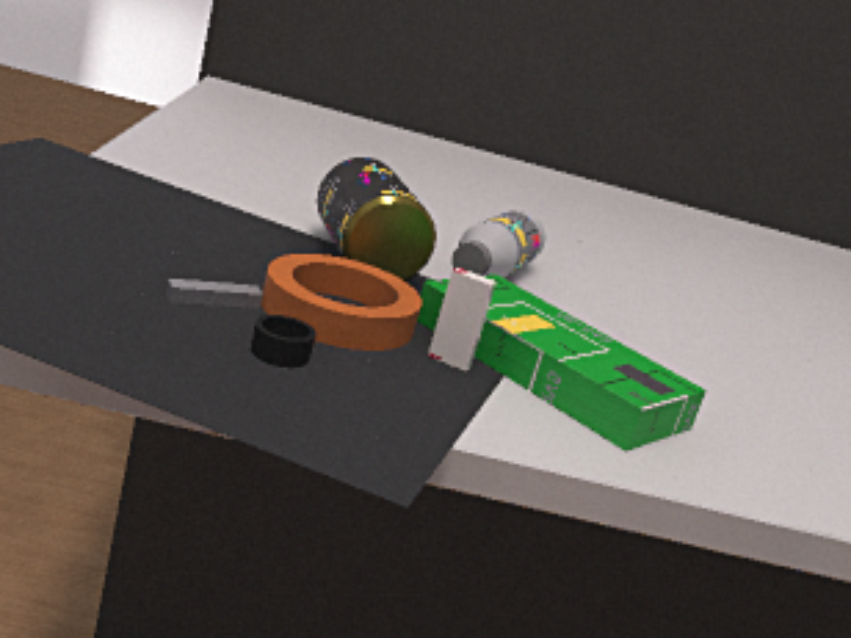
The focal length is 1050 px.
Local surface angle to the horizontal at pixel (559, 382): 89°
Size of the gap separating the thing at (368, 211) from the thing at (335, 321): 15 mm
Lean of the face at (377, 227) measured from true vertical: 0°
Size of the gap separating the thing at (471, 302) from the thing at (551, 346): 17 mm
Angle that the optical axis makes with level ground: 21°
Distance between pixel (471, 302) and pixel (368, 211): 138 mm
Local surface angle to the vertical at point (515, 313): 89°
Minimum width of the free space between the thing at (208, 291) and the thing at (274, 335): 50 mm
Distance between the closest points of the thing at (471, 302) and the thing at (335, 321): 19 mm
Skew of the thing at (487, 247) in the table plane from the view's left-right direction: 65°
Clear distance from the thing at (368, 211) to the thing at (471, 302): 113 mm
